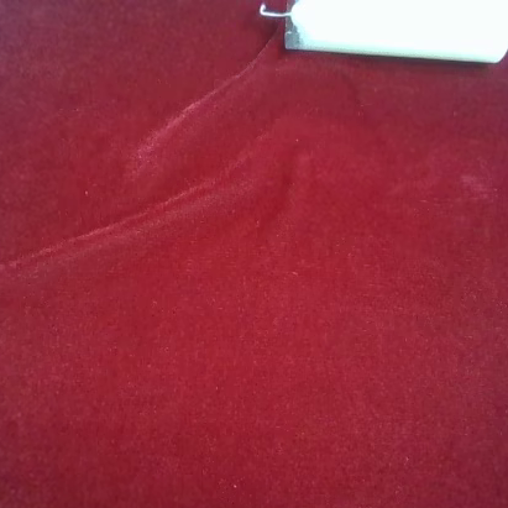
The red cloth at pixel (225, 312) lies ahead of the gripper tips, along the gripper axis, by 11.2 in.
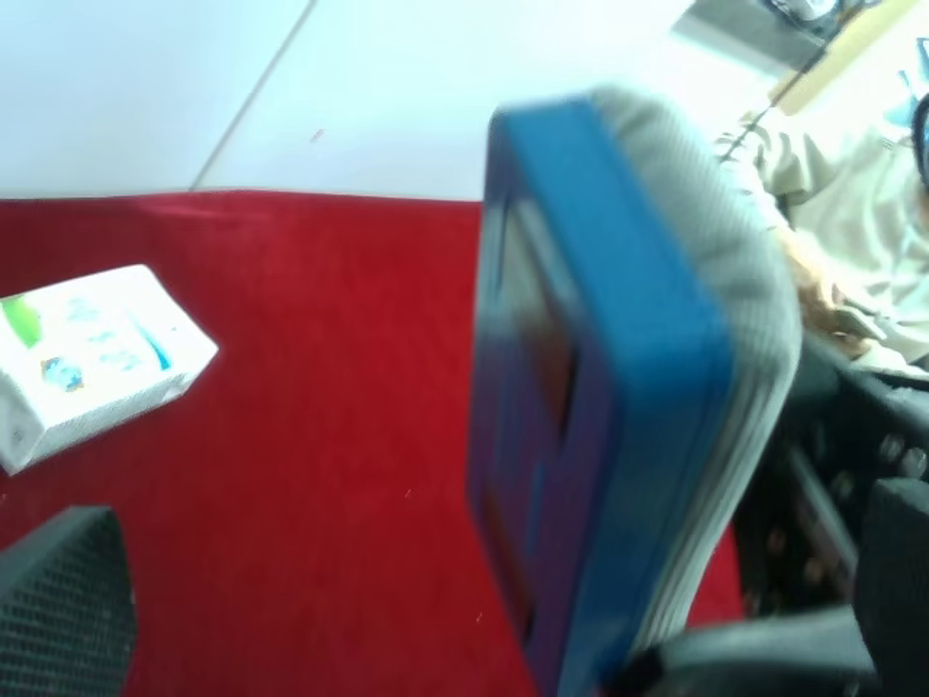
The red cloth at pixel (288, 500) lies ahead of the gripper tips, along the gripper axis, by 12.5 in.
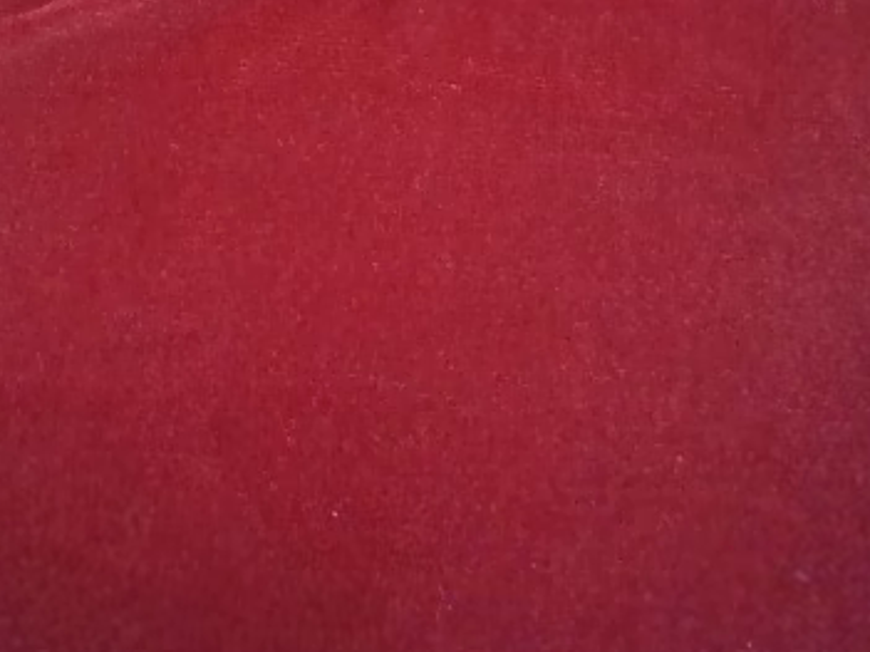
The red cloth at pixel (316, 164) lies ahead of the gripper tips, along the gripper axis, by 11.2 in.
